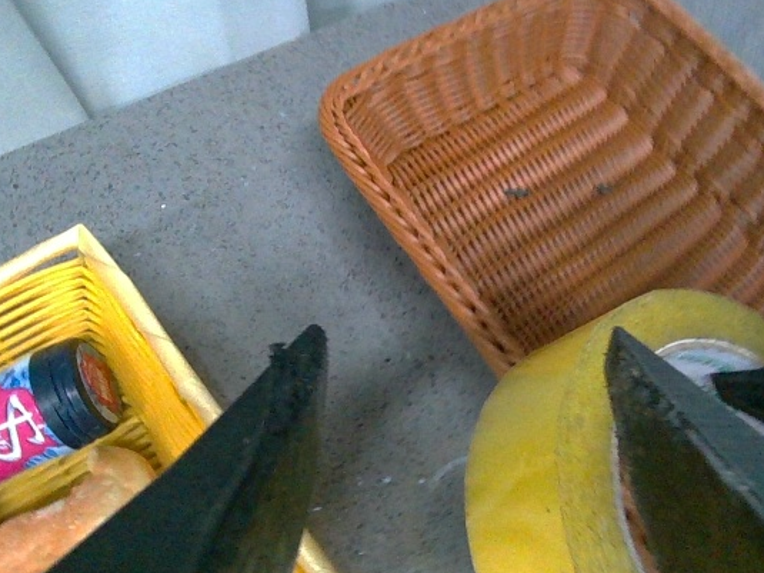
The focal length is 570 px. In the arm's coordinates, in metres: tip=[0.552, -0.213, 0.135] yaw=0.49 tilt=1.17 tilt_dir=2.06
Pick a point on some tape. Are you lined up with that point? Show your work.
Tape: at (541, 483)
Going straight down, the gripper lands at: (412, 548)
Offset right in the picture ≈ 0.023 m
Offset up in the picture ≈ -0.011 m (measured in the arm's xy plane; from this camera angle, the point appears above the landing spot)
Picture right, in the arm's axes = (cos(yaw), sin(yaw)) = (cos(0.49), sin(0.49)) = (0.882, 0.471)
Picture up, in the arm's axes = (-sin(yaw), cos(yaw)) = (-0.471, 0.882)
Move = offset right × picture right + offset up × picture up = 0.023 × (0.882, 0.471) + (-0.011) × (-0.471, 0.882) = (0.025, 0.001) m
Target = tip + move = (0.552, -0.213) + (0.025, 0.001) = (0.577, -0.212) m
Length of the move = √(0.025² + 0.001²) = 0.025 m
Lined up (within 0.02 m)? 0.025 ≥ 0.02, so no
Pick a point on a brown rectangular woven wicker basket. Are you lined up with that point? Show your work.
Brown rectangular woven wicker basket: at (567, 155)
Going straight down, the gripper lands at: (412, 548)
Offset right in the picture ≈ 0.099 m
Offset up in the picture ≈ 0.225 m
Picture right, in the arm's axes = (cos(yaw), sin(yaw)) = (cos(0.49), sin(0.49)) = (0.882, 0.471)
Picture up, in the arm's axes = (-sin(yaw), cos(yaw)) = (-0.471, 0.882)
Move = offset right × picture right + offset up × picture up = 0.099 × (0.882, 0.471) + 0.225 × (-0.471, 0.882) = (-0.019, 0.245) m
Target = tip + move = (0.552, -0.213) + (-0.019, 0.245) = (0.533, 0.032) m
Length of the move = √((-0.019)² + 0.245²) = 0.246 m
Lined up (within 0.02 m)? 0.246 ≥ 0.02, so no
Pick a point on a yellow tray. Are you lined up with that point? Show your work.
Yellow tray: at (59, 292)
Going straight down, the gripper lands at: (412, 548)
Offset right in the picture ≈ -0.169 m
Offset up in the picture ≈ 0.093 m
Picture right, in the arm's axes = (cos(yaw), sin(yaw)) = (cos(0.49), sin(0.49)) = (0.882, 0.471)
Picture up, in the arm's axes = (-sin(yaw), cos(yaw)) = (-0.471, 0.882)
Move = offset right × picture right + offset up × picture up = -0.169 × (0.882, 0.471) + 0.093 × (-0.471, 0.882) = (-0.193, 0.002) m
Target = tip + move = (0.552, -0.213) + (-0.193, 0.002) = (0.359, -0.211) m
Length of the move = √((-0.193)² + 0.002²) = 0.193 m
Lined up (within 0.02 m)? 0.193 ≥ 0.02, so no
